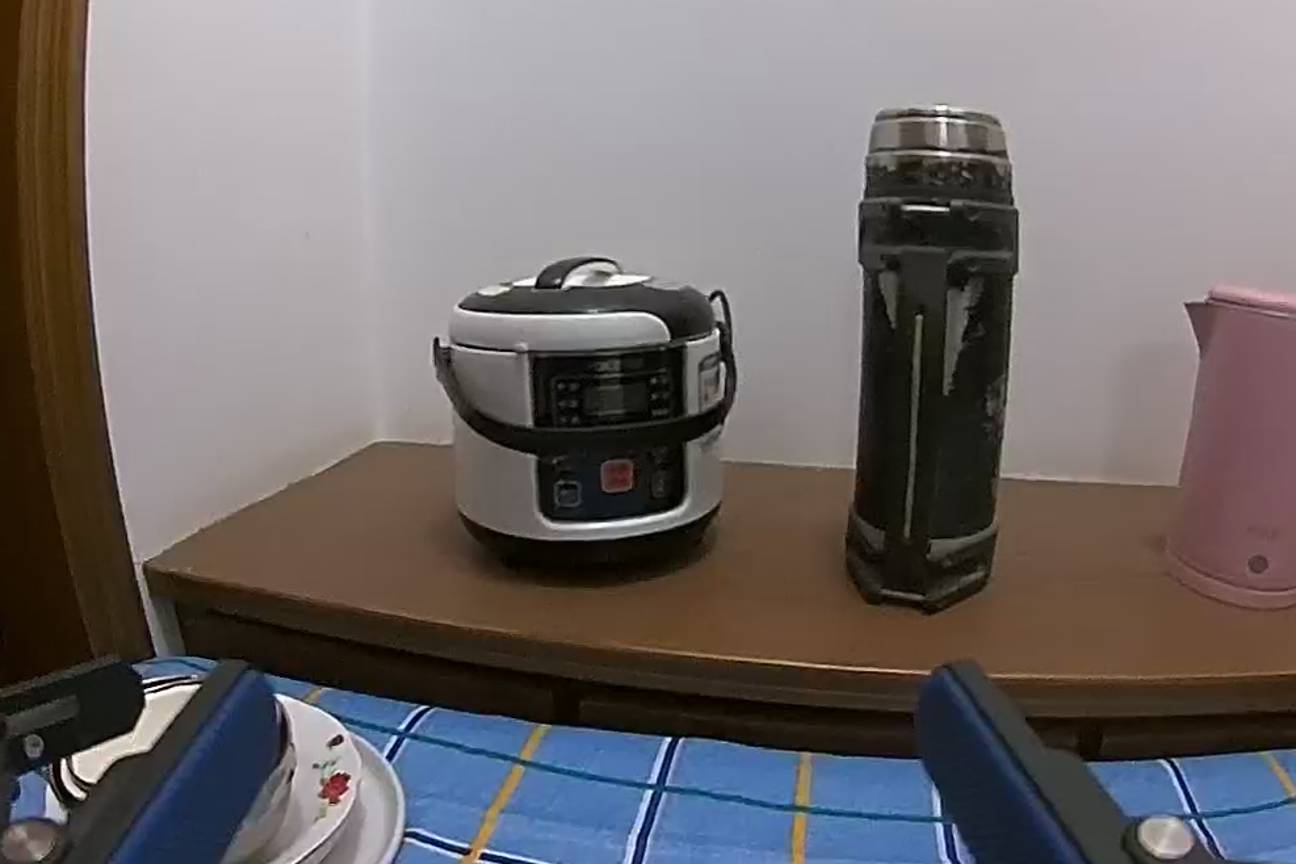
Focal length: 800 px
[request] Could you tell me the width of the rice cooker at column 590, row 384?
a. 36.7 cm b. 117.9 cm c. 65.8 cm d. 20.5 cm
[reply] d. 20.5 cm
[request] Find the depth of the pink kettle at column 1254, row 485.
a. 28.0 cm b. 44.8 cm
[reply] b. 44.8 cm
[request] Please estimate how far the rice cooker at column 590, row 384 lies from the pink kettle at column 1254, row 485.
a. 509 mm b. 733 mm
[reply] a. 509 mm
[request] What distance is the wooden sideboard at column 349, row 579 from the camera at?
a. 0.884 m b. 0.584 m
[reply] b. 0.584 m
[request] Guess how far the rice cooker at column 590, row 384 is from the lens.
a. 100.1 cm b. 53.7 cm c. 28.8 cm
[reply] b. 53.7 cm
